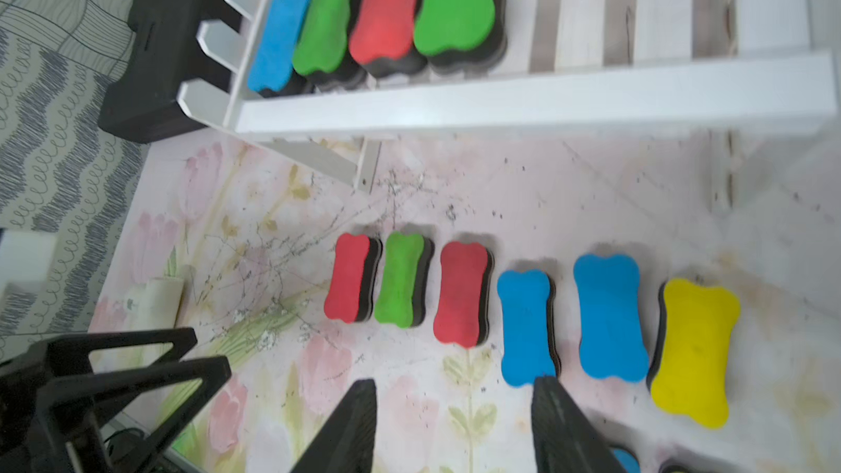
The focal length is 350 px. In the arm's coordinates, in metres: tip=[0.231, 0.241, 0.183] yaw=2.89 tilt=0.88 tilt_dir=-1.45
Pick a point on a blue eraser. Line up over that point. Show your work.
Blue eraser: pixel (526, 326)
Spot straight below the gripper: (546, 357)
Error right in the picture ≈ -0.012 m
Error up in the picture ≈ 0.018 m
Picture right, in the arm's axes = (cos(yaw), sin(yaw)) = (cos(2.89), sin(2.89)) = (-0.969, 0.249)
Picture up, in the arm's axes = (-sin(yaw), cos(yaw)) = (-0.249, -0.969)
Move = error right × picture right + error up × picture up = -0.012 × (-0.969, 0.249) + 0.018 × (-0.249, -0.969) = (0.007, -0.020) m
Target = tip + move = (0.231, 0.241) + (0.007, -0.020) = (0.238, 0.221) m
Distance to move = √(0.007² + (-0.020)²) = 0.021 m
Lined up to begin with (within 0.02 m)? 0.021 ≥ 0.02, so no
